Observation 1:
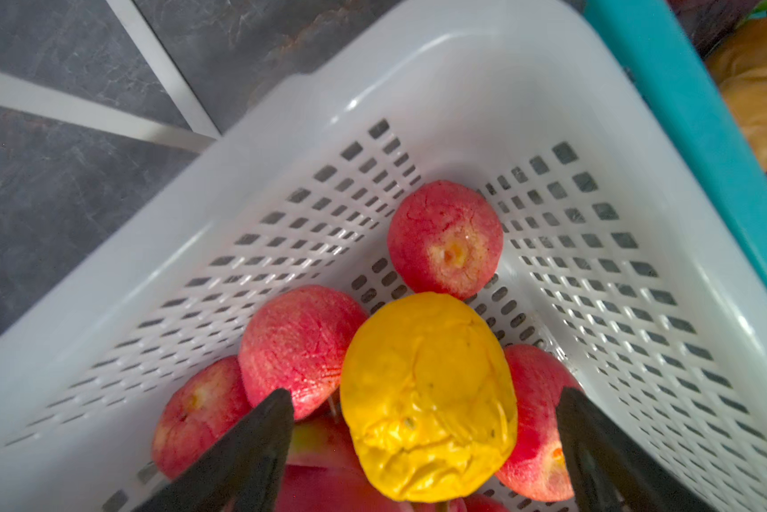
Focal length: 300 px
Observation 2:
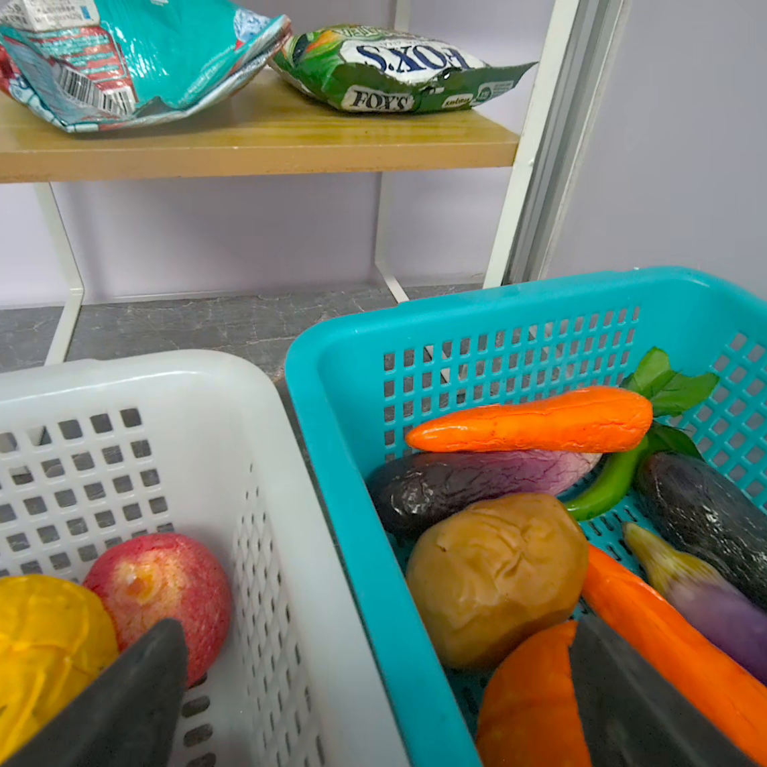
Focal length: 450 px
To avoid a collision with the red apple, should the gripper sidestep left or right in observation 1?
right
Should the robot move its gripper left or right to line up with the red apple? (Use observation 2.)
left
